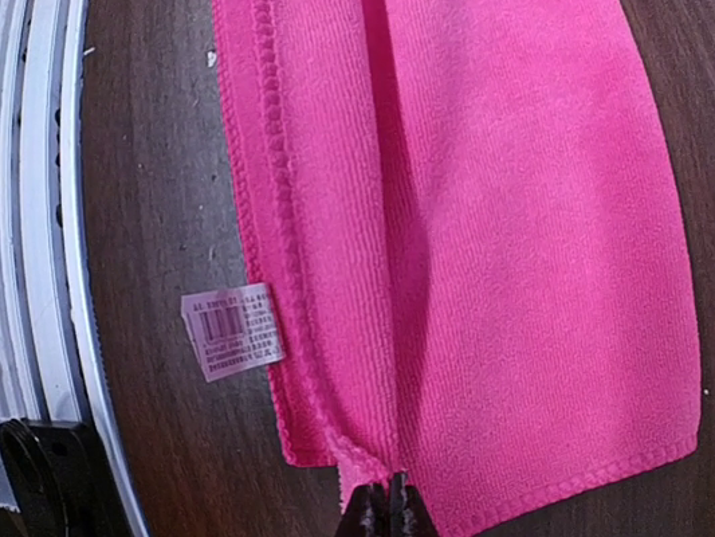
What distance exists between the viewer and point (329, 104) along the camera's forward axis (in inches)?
5.00

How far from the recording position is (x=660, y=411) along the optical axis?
4.67 inches

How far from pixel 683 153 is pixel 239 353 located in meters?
0.158

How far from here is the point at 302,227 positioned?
130mm

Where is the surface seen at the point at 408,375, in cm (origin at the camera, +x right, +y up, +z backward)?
(1.5, -3.1, -12.9)

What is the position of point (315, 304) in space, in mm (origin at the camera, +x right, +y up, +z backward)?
(-12, -10, -129)

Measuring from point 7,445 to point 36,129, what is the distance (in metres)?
0.153

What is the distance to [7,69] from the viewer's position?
0.562 feet

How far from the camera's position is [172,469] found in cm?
15.6

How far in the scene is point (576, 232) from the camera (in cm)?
12.5

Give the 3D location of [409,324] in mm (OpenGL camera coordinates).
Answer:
(15, -16, -130)

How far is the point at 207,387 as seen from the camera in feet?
0.499

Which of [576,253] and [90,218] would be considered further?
[90,218]

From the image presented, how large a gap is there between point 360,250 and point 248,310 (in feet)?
0.127

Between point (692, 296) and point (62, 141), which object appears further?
point (62, 141)

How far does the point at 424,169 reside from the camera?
0.129 metres

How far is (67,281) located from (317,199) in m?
0.118

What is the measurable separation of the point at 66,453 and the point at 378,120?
0.188 m

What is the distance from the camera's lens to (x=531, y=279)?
0.415ft

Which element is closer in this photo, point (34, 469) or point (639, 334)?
point (639, 334)

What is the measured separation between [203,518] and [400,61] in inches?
7.07
